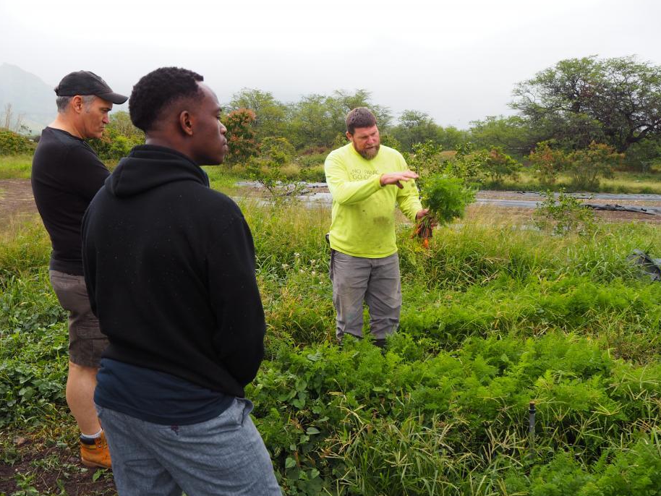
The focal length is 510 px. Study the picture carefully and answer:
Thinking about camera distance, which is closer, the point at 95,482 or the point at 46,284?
the point at 95,482

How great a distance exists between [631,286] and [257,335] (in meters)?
5.32

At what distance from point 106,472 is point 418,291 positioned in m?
3.43

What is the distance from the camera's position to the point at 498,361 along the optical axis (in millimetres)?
3531

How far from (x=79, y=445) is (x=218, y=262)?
2.56 m

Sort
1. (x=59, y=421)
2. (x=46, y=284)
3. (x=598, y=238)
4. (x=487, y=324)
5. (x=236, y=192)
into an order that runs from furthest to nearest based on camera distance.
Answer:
(x=236, y=192) → (x=598, y=238) → (x=46, y=284) → (x=487, y=324) → (x=59, y=421)

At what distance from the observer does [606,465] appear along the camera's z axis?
250 cm

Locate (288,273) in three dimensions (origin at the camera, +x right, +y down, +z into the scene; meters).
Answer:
(-0.47, 0.29, 5.84)

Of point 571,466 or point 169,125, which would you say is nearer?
point 169,125

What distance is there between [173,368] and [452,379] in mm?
2051

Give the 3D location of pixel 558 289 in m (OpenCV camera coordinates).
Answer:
(2.32, 0.42, 5.24)

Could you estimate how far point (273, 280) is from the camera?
18.2ft

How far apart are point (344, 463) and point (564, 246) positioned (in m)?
5.01

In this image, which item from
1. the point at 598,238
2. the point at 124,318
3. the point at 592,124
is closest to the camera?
the point at 124,318

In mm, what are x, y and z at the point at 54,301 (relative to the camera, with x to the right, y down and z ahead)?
(-2751, 530, 5105)

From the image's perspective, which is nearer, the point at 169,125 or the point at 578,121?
the point at 169,125

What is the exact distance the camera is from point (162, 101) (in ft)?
4.88

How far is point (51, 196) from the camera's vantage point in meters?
2.69

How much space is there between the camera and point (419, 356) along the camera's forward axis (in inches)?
148

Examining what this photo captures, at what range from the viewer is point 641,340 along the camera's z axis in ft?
13.8

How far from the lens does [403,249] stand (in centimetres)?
620

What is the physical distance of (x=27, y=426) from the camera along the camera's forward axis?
3379 millimetres

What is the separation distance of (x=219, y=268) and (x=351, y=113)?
2.65 m
